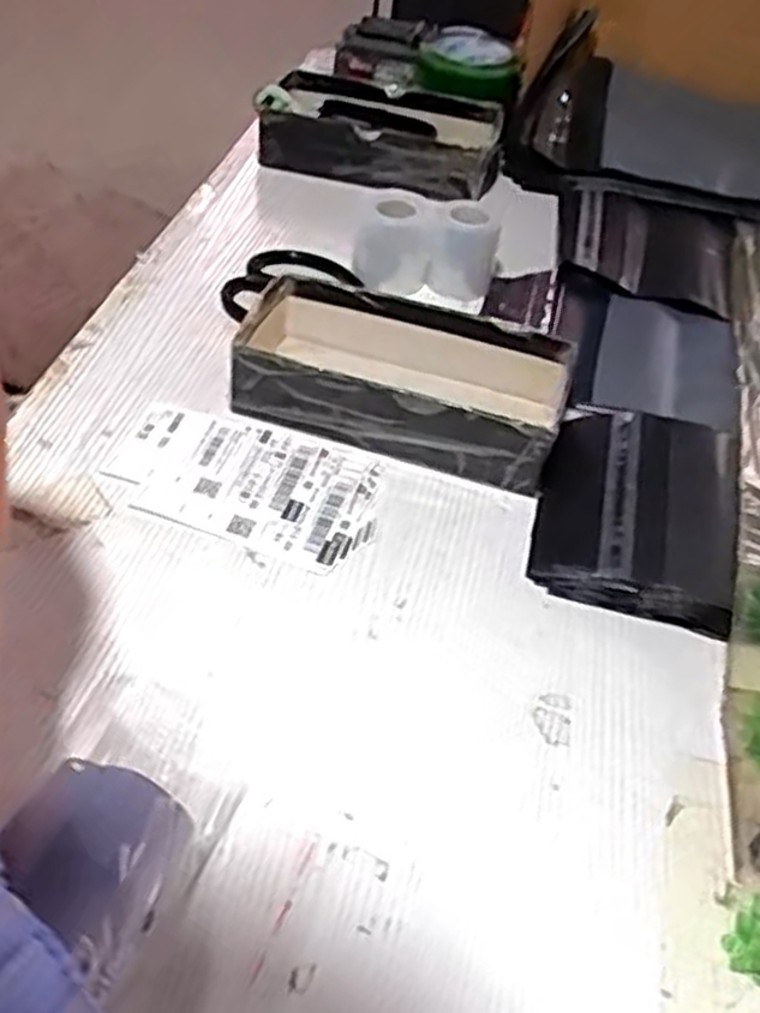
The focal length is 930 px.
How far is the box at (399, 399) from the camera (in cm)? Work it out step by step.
Edge pixels: (236, 334), (561, 423)
True size ≈ 23.1 cm
Size in the image = √((561 - 236)² + (423 - 334)²) = 337 px
Depth = focal length × true size / size in the image = 930 × 23.1 / 337 = 63.7 cm
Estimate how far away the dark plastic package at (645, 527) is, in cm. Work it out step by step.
Edge pixels: (636, 415), (636, 618)
True size ≈ 12.7 cm
Size in the image = 618 - 415 = 203 px
Depth = focal length × true size / size in the image = 930 × 12.7 / 203 = 58.2 cm
